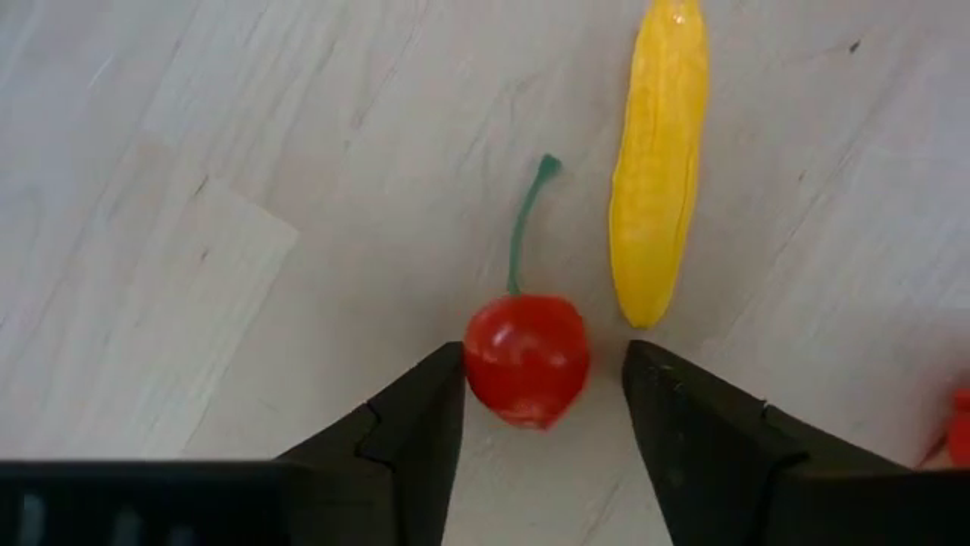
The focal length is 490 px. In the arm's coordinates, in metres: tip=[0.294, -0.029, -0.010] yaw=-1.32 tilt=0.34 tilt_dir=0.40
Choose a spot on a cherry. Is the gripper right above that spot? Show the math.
Cherry: pixel (526, 348)
Going straight down, the gripper lands at: (534, 363)
Error right in the image ≈ -0.002 m
Error up in the image ≈ 0.007 m
Image right, in the arm's axes = (cos(yaw), sin(yaw)) = (cos(-1.32), sin(-1.32)) = (0.248, -0.969)
Image up, in the arm's axes = (-sin(yaw), cos(yaw)) = (0.969, 0.248)
Move = error right × image right + error up × image up = -0.002 × (0.248, -0.969) + 0.007 × (0.969, 0.248) = (0.006, 0.004) m
Goal = tip + move = (0.294, -0.029) + (0.006, 0.004) = (0.300, -0.025) m
Distance to move = √(0.006² + 0.004²) = 0.007 m
Lined up (within 0.02 m)? 0.007 < 0.02, so yes
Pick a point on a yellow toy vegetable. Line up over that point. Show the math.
Yellow toy vegetable: pixel (655, 176)
Going straight down, the gripper lands at: (534, 363)
Error right in the image ≈ 0.023 m
Error up in the image ≈ 0.040 m
Image right, in the arm's axes = (cos(yaw), sin(yaw)) = (cos(-1.32), sin(-1.32)) = (0.248, -0.969)
Image up, in the arm's axes = (-sin(yaw), cos(yaw)) = (0.969, 0.248)
Move = error right × image right + error up × image up = 0.023 × (0.248, -0.969) + 0.040 × (0.969, 0.248) = (0.044, -0.012) m
Goal = tip + move = (0.294, -0.029) + (0.044, -0.012) = (0.338, -0.041) m
Distance to move = √(0.044² + (-0.012)²) = 0.046 m
Lined up before moving (within 0.02 m)? 0.046 ≥ 0.02, so no
